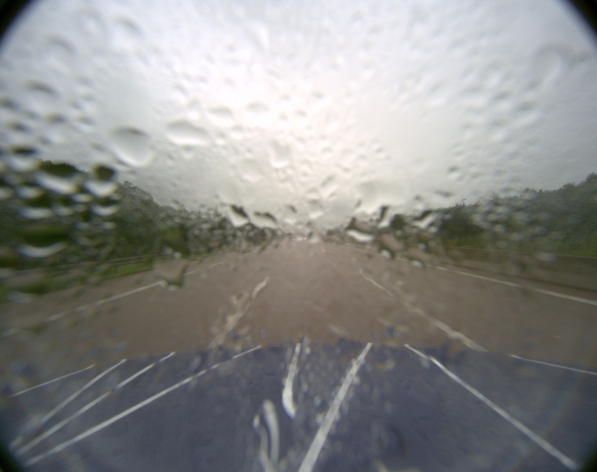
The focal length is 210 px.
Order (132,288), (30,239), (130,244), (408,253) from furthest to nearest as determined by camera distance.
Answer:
(130,244) > (30,239) > (408,253) > (132,288)

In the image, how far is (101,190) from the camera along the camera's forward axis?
2720 cm

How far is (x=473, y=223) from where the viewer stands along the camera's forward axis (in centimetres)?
6660

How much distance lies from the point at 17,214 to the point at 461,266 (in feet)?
124

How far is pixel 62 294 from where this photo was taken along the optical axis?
23.3ft

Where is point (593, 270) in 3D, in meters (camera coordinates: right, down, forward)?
(7.06, 0.77, 5.04)

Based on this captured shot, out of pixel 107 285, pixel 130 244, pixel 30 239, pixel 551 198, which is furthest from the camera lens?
pixel 551 198

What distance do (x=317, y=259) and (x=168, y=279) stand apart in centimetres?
893

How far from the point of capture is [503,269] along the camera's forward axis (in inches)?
285

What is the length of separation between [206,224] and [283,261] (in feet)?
183

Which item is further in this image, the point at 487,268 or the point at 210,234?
the point at 210,234

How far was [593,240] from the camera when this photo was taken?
6.12 metres

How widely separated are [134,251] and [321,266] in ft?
103

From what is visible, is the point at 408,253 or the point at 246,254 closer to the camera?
the point at 408,253

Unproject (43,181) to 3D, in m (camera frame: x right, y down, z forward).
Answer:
(-29.07, -6.48, 23.77)

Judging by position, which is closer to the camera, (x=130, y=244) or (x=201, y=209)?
(x=130, y=244)

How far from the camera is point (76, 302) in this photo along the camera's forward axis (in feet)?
19.5

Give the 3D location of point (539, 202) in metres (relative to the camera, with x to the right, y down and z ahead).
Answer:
(55.48, -8.17, 48.45)

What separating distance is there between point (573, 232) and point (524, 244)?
108 centimetres

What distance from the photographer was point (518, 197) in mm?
55657

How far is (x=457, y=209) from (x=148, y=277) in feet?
316

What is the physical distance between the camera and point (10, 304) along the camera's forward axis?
5.78 meters

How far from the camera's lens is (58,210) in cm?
2097
